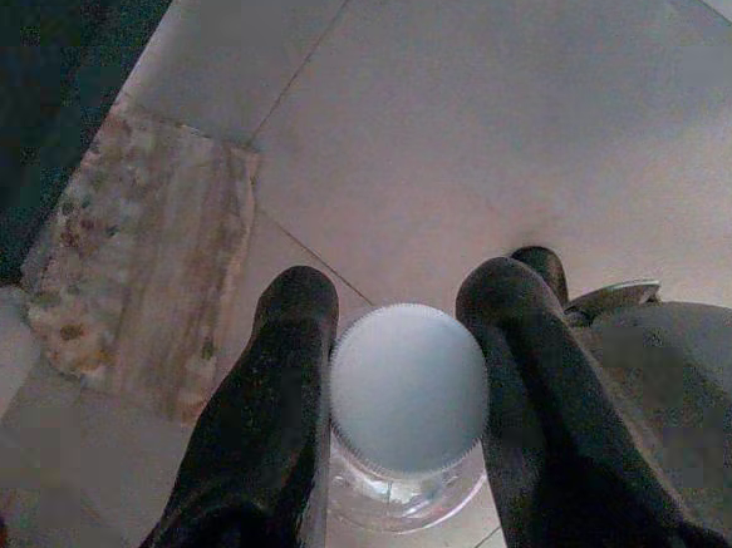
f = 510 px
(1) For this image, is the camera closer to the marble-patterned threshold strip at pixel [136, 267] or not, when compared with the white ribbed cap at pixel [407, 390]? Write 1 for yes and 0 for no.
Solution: 0
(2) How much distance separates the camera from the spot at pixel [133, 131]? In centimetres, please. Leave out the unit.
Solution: 66.9
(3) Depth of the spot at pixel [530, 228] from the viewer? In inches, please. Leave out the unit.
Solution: 22.7
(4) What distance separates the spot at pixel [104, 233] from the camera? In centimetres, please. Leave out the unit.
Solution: 70.6
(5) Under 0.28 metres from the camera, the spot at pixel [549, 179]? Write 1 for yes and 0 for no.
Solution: 0
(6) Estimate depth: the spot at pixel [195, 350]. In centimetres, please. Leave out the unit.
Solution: 70.4
